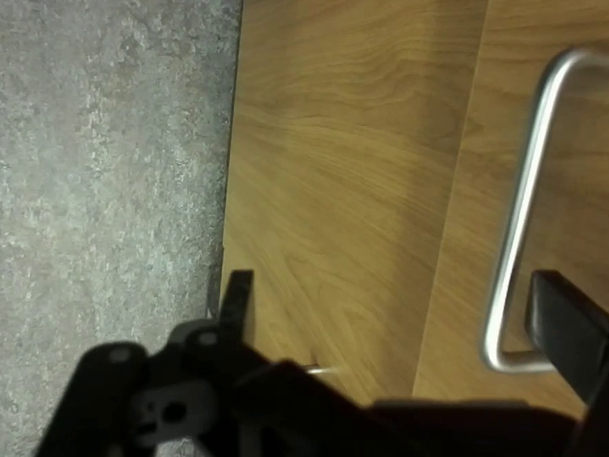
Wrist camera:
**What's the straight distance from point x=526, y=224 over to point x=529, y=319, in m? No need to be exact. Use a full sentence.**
The vector from point x=526, y=224 to point x=529, y=319 has a length of 0.04 m.

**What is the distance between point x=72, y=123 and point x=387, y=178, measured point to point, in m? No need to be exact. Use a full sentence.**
As the crow flies, point x=72, y=123 to point x=387, y=178 is 0.66 m.

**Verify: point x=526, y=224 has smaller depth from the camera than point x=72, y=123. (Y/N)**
Y

